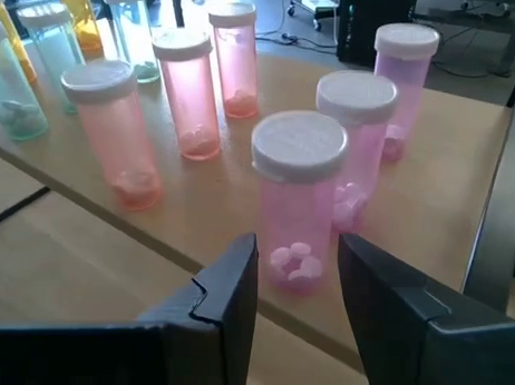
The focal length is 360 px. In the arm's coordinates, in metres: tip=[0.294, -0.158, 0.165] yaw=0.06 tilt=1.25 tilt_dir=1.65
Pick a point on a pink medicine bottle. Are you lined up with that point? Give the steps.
Pink medicine bottle: at (407, 40)
Spot straight below the gripper: (304, 246)
Offset right in the image ≈ 0.048 m
Offset up in the image ≈ 0.079 m
Image right, in the arm's axes = (cos(yaw), sin(yaw)) = (cos(0.06), sin(0.06)) = (0.998, 0.060)
Image up, in the arm's axes = (-sin(yaw), cos(yaw)) = (-0.060, 0.998)
Move = offset right × image right + offset up × image up = 0.048 × (0.998, 0.060) + 0.079 × (-0.060, 0.998) = (0.043, 0.082) m
Target = tip + move = (0.294, -0.158) + (0.043, 0.082) = (0.337, -0.076) m
Distance to move = √(0.043² + 0.082²) = 0.093 m
Lined up (within 0.02 m)? 0.093 ≥ 0.02, so no
